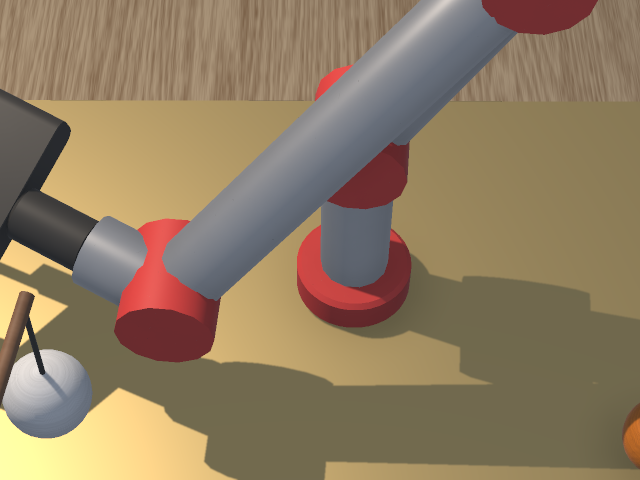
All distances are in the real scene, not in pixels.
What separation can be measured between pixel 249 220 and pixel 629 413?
34.8cm

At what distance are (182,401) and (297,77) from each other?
1.159 meters

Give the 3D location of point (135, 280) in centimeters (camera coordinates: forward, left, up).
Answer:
(102.3, 13.5, -3.0)

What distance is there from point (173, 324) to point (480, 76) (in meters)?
1.313

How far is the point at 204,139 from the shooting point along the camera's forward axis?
4.294ft

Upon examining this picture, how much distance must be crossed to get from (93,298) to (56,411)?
13.40 inches

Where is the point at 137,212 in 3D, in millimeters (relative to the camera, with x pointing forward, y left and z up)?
(1257, 164, 25)

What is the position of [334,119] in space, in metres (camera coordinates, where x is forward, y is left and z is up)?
(0.942, -0.010, 0.081)

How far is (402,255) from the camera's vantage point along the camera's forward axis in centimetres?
118.9

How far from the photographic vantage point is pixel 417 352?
1.173 m

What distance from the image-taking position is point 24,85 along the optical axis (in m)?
2.215

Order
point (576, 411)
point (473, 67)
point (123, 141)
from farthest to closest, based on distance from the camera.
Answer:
1. point (123, 141)
2. point (576, 411)
3. point (473, 67)

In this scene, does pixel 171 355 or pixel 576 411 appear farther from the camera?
pixel 576 411

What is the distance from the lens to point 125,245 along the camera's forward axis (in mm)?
1036

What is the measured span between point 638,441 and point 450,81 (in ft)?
1.116

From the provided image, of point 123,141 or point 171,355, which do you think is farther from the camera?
point 123,141

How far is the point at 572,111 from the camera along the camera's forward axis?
133.4 centimetres

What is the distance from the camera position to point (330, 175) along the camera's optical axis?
961 millimetres

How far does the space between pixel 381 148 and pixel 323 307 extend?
248 millimetres

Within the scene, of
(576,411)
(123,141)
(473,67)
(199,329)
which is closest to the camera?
(473,67)

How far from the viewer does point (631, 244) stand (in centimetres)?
124.2

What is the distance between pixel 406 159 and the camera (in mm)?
1034
